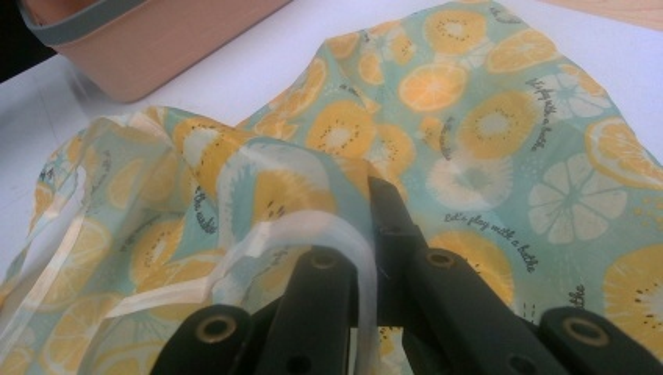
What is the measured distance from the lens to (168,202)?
0.226 m

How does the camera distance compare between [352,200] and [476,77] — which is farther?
[476,77]

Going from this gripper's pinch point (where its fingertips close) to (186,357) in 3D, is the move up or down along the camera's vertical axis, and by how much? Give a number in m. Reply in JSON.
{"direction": "down", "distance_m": 0.019}

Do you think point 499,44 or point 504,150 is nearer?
point 504,150

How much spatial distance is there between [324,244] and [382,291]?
17 millimetres

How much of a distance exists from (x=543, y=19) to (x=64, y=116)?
1.519 feet

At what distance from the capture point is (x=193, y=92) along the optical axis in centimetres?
32.6

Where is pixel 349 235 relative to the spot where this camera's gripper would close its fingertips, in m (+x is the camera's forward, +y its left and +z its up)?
(-0.029, 0.004, -0.005)

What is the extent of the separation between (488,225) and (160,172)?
197 mm

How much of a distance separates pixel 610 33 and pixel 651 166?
0.163 meters

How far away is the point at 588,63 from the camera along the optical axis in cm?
23.9

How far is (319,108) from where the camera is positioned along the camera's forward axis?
0.825ft

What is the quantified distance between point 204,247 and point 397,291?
0.510 feet

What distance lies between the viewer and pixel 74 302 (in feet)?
0.678

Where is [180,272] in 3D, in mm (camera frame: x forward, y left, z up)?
(201, 89, -51)

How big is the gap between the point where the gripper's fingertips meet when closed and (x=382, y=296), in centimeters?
4.0

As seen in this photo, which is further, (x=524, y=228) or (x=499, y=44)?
(x=499, y=44)

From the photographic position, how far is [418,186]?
20.6cm

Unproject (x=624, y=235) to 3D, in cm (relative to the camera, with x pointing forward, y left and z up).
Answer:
(13.5, -11.7, -1.9)

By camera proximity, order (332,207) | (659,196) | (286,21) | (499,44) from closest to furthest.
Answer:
(332,207), (659,196), (499,44), (286,21)

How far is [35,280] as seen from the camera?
0.716 ft

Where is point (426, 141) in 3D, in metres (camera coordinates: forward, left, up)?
(0.224, -0.063, 0.030)

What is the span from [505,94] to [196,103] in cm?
25.8

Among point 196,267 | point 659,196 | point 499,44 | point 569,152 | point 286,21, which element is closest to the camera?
point 659,196

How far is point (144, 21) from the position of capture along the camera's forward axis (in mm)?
297

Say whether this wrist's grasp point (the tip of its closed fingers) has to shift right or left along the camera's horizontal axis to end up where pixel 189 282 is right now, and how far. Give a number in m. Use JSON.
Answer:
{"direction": "left", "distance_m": 0.089}

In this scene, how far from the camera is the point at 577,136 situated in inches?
6.44
